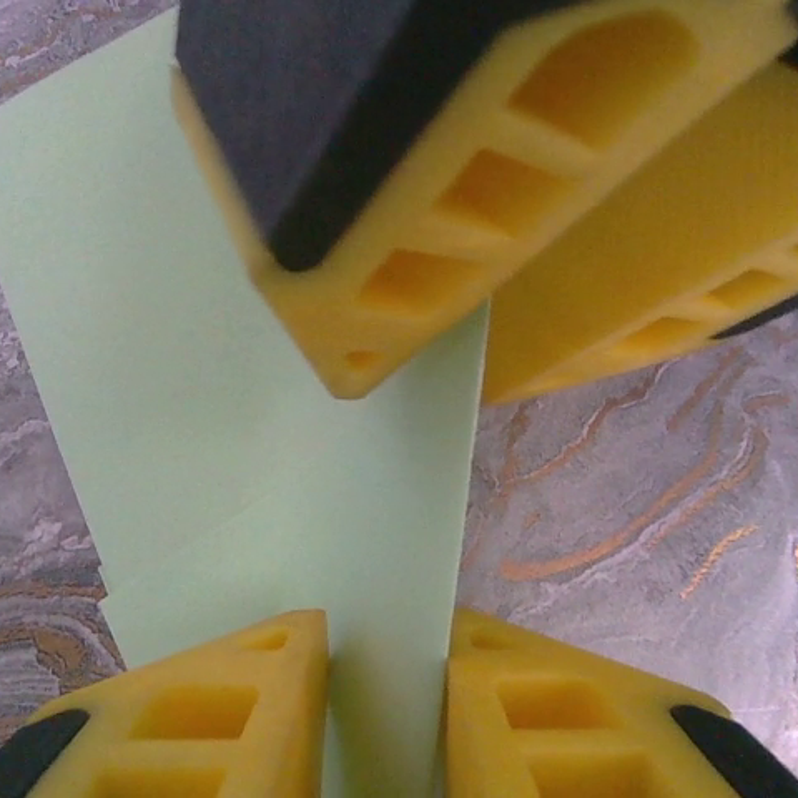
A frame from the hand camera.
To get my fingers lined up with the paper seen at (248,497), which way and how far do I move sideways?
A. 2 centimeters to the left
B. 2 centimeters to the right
A.
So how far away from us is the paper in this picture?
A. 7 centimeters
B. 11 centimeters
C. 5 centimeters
B.
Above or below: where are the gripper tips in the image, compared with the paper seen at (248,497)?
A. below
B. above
A.
